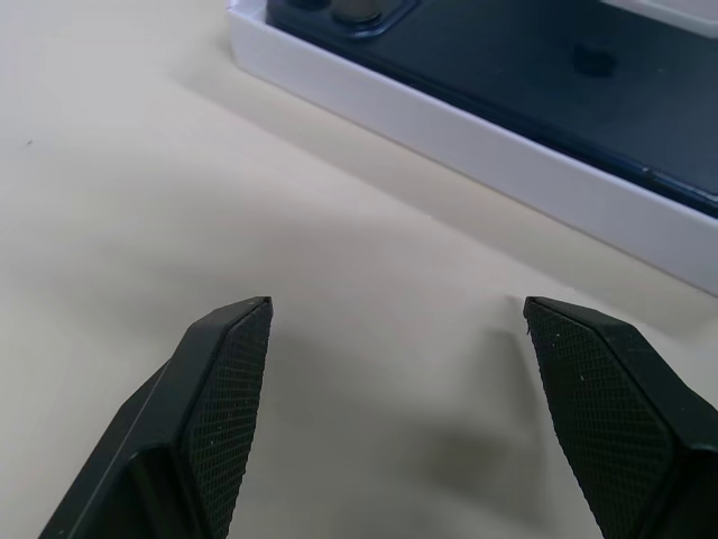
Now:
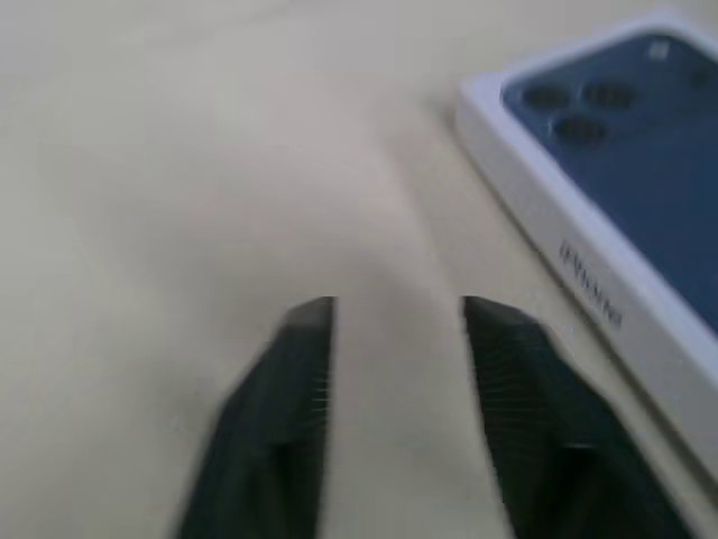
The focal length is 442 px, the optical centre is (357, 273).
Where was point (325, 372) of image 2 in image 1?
on the gripper
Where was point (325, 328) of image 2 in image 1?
on the gripper
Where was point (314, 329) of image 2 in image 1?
on the gripper
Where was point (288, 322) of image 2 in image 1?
on the gripper
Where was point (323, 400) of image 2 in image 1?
on the gripper
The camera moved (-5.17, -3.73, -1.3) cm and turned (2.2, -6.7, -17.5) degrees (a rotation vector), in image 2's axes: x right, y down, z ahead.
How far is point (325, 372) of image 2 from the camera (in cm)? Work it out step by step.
Match in image 1: it moves with the camera, so can't triangulate
Estimated depth: about 7.5 cm
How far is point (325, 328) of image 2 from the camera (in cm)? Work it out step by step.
Match in image 1: it moves with the camera, so can't triangulate
Estimated depth: about 8.0 cm
